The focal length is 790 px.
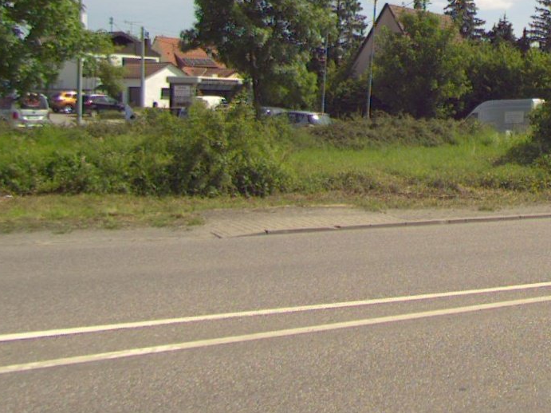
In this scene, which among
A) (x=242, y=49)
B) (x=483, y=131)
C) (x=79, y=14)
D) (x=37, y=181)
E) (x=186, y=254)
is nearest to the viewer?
(x=186, y=254)

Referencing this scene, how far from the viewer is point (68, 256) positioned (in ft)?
27.8

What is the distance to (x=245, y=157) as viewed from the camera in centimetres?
1609

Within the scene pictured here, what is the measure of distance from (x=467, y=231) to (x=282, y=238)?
233 centimetres

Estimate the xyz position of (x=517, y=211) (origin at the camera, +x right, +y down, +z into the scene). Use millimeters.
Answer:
(3640, 107, 11479)

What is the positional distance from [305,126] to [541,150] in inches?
410

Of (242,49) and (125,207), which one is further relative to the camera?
(242,49)

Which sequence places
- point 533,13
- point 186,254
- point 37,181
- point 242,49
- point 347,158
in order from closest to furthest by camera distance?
point 186,254, point 37,181, point 347,158, point 242,49, point 533,13

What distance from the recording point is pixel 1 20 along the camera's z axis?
19.0 meters

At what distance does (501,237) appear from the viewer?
9.43 metres

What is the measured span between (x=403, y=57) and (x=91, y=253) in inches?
1271

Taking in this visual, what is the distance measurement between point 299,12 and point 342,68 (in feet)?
116

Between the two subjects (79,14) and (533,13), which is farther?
(533,13)

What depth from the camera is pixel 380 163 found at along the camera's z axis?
20.3 metres

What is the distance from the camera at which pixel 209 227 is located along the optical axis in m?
10.1

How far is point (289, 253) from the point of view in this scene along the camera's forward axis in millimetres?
8389

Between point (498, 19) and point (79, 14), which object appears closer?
point (79, 14)

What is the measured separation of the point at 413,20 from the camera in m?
39.0

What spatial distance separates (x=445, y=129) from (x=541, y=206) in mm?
21006

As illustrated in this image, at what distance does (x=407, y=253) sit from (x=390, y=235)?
1.18 m

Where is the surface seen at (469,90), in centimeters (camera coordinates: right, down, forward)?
(1263, -720, 4968)

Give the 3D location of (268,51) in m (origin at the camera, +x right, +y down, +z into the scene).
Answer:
(-0.20, -4.96, 26.26)

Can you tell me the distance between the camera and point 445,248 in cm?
864
